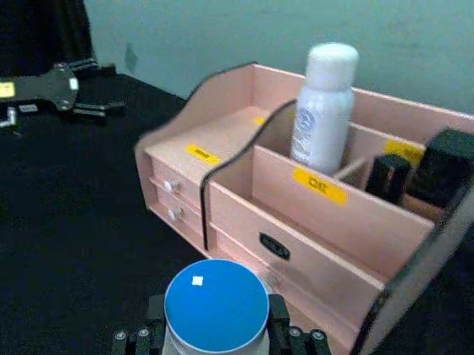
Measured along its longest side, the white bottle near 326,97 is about 10 centimetres.
